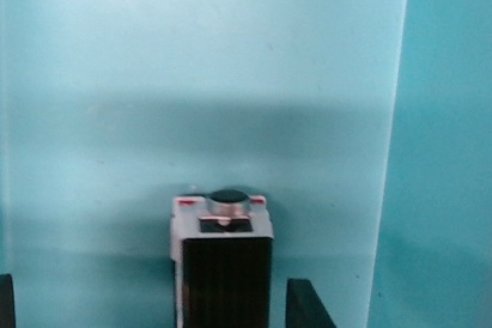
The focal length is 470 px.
Lining my fingers up with the turquoise bin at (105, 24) takes a sideways move of thirty millimetres to the left.
The distance from the camera to the turquoise bin is two hundred forty-seven millimetres.
The end-effector-frame vertical offset from the gripper line to the turquoise bin comes out to one hundred one millimetres up.
